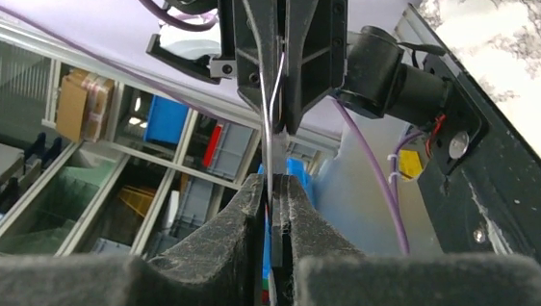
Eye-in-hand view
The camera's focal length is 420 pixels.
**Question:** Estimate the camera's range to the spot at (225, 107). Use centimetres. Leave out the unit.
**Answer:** 79.7

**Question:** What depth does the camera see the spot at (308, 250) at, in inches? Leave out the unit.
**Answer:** 3.2

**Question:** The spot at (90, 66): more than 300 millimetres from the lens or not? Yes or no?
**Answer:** yes

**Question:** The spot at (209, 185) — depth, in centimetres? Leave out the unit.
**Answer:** 268.7

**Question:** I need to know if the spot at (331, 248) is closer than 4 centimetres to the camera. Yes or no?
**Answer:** no

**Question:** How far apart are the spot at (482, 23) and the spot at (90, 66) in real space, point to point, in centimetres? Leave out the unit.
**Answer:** 64.9

